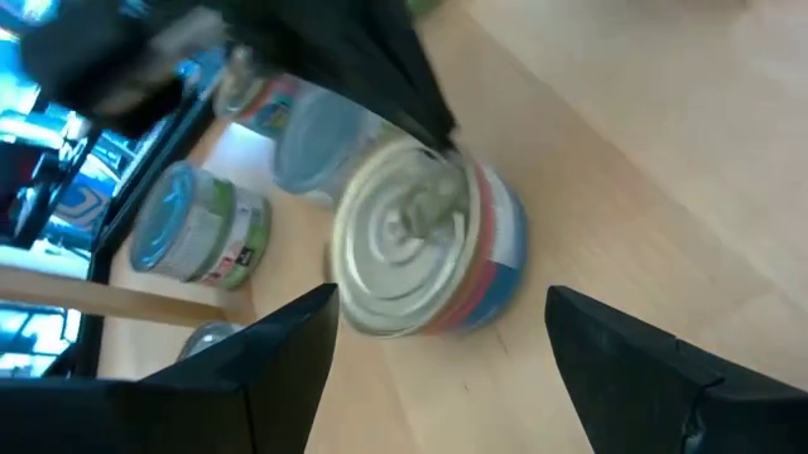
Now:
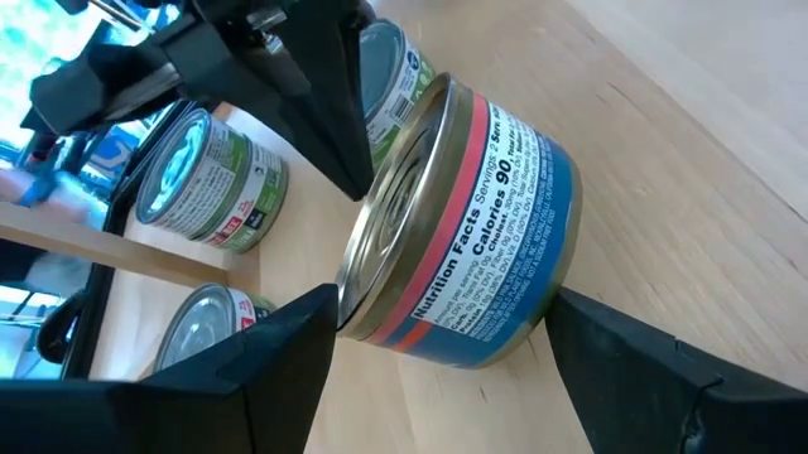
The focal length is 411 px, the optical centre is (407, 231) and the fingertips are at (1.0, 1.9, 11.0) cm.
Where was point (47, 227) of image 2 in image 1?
[33, 285]
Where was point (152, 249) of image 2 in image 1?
[146, 294]
